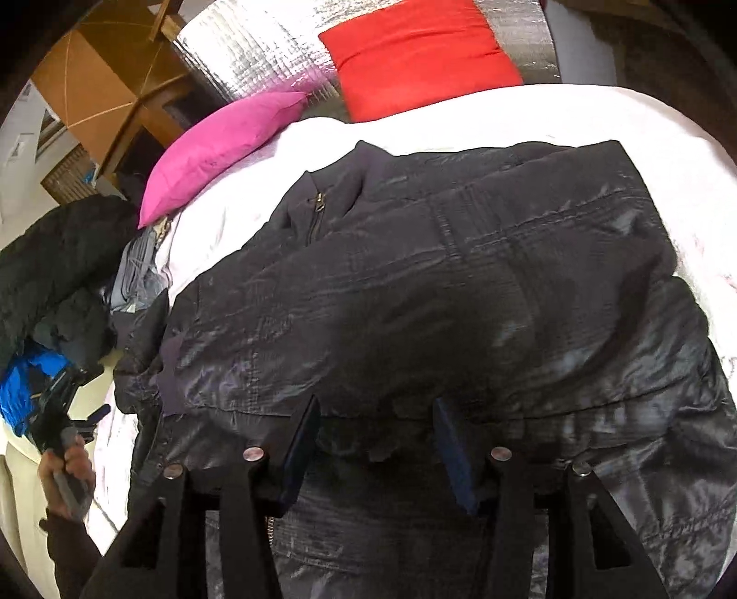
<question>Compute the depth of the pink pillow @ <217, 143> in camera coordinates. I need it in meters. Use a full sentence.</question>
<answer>The camera sees the pink pillow @ <217, 143> at a depth of 0.356 m.</answer>
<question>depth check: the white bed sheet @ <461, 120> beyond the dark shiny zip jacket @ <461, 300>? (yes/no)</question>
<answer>yes</answer>
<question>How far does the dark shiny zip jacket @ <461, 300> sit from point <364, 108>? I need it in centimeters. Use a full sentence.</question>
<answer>The 3D distance between point <364, 108> and the dark shiny zip jacket @ <461, 300> comes to 54.7 cm.</answer>
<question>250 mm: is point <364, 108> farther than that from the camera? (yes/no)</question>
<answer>yes</answer>
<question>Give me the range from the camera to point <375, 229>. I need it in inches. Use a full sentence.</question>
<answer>Relative to the camera, point <375, 229> sits at a depth of 7.5 in.</answer>
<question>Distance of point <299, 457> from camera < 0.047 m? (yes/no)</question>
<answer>no</answer>
